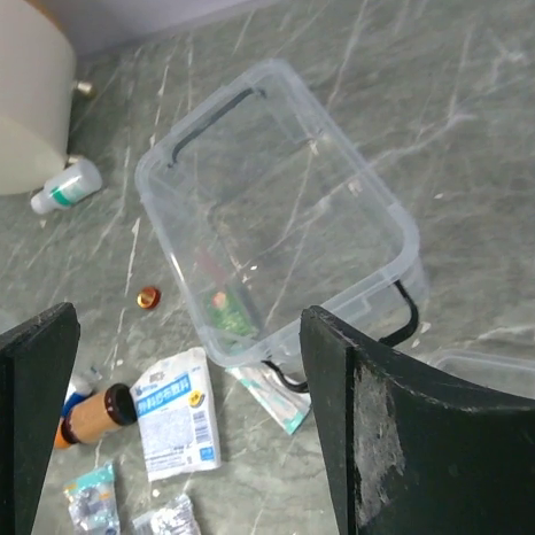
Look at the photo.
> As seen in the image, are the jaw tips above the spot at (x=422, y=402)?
Yes.
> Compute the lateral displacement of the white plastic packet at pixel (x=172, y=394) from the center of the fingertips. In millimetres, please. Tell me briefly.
Close to 30 mm to the left.
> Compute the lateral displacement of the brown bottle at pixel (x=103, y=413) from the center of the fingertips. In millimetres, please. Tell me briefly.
Close to 100 mm to the left.
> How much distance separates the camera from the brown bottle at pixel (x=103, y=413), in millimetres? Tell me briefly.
453 mm or so.
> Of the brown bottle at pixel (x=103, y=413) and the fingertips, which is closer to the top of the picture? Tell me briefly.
The fingertips are nearer the top of the picture than the brown bottle at pixel (x=103, y=413).
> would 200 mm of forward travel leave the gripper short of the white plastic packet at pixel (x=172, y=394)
No.
